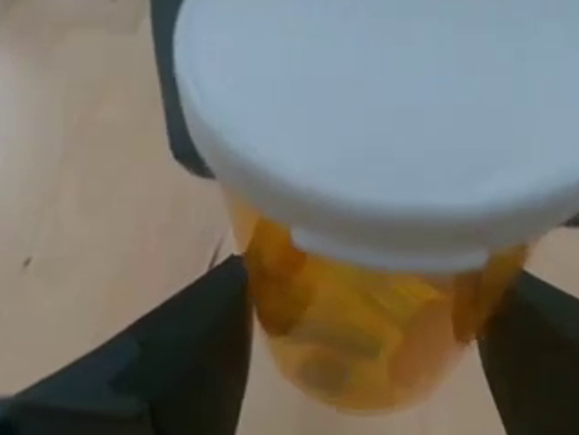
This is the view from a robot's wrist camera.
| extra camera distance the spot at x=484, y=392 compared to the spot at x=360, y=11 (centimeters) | 19.0 |
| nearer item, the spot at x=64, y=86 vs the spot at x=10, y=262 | spot at x=10, y=262 |
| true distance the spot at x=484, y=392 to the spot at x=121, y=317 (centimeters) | 16.0 |
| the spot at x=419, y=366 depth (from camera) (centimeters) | 8.1 |
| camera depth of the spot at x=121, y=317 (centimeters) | 26.5 |
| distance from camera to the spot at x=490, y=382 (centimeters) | 9.7 |
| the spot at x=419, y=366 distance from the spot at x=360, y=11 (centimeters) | 4.9 |
